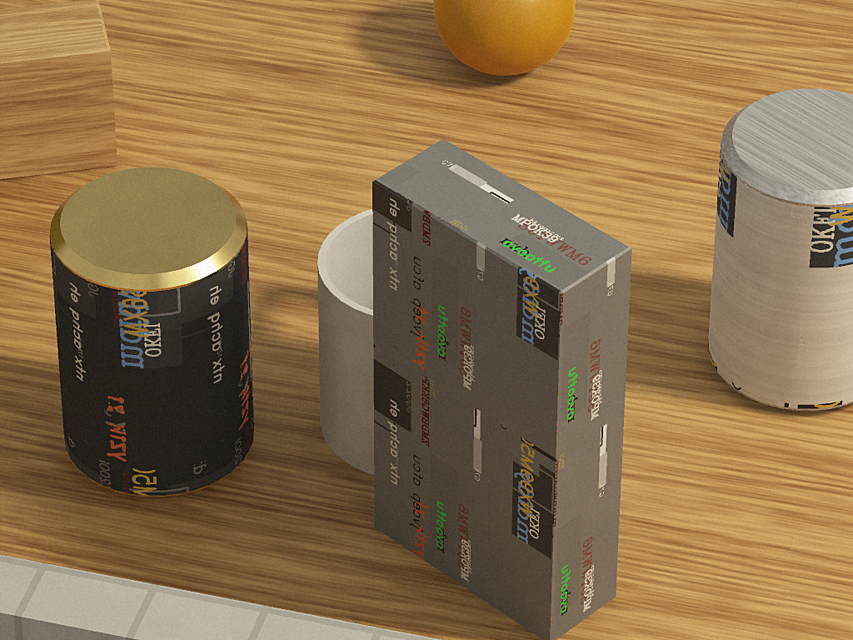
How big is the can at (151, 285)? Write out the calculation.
True size ~ 12.7 cm
Opposite edges: (143, 167), (167, 496)
Size in the image = sqrt((167 - 143)**2 + (496 - 167)**2) = 330 px
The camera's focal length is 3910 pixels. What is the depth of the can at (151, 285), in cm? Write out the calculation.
Distance from the camera = focal length * true size / size in the image = 3910 * 12.7 / 330 = 150.5 cm
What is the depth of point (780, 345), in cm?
152.4
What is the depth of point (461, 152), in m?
1.401
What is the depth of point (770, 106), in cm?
152.1
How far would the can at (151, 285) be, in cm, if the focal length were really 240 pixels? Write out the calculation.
Distance from the camera = focal length * true size / size in the image = 240 * 12.7 / 330 = 9.2 cm
